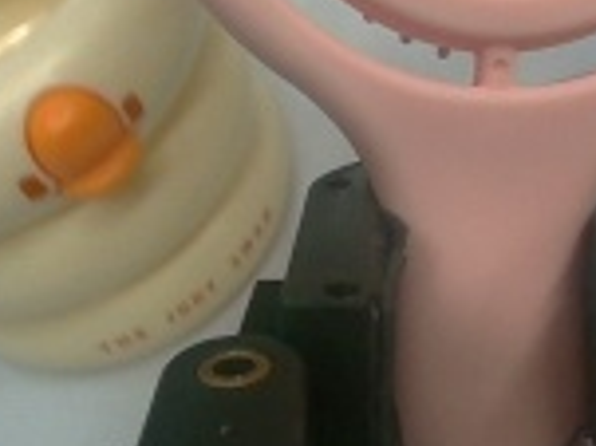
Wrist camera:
1. Where in the image do you see the hairbrush, and how far from the camera (in cm)? Not visible? Then just say "unknown".
<491, 148>, 7.4 cm
2. What's the depth to the spot at <116, 128>?
15.9 cm
3. camera to the orange duck bill located at <80, 136> distance pls
Not visible? Then just say "unknown".
15.6 cm
